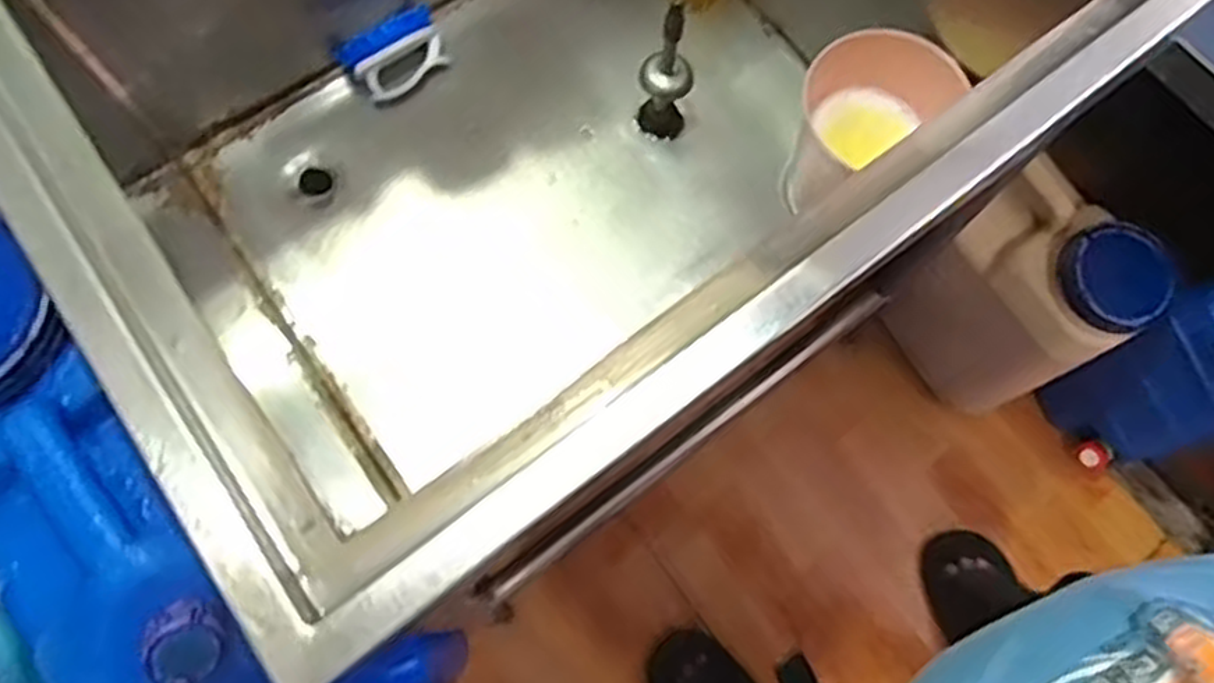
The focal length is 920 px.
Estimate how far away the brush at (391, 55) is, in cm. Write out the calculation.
Edges: (350, 82), (439, 31)
Real span parallel to the image plane ≈ 11.0 cm
Span in pixels = √((439 - 350)² + (82 - 31)²) = 103 px
Distance from the camera = focal length × real span / span in pixels = 920 × 11.0 / 103 = 98.3 cm
